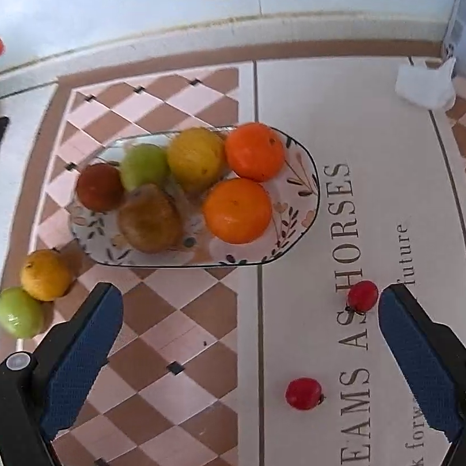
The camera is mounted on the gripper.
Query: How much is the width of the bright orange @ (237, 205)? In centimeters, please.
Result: Maybe 6.3cm.
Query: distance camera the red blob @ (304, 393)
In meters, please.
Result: I'd estimate 0.269m.
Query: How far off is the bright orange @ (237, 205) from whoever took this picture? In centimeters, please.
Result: 31.7cm, roughly.
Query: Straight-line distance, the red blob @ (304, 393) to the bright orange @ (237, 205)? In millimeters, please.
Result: Approximately 178mm.
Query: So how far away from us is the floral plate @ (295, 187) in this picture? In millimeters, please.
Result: It's roughly 367mm from the lens.
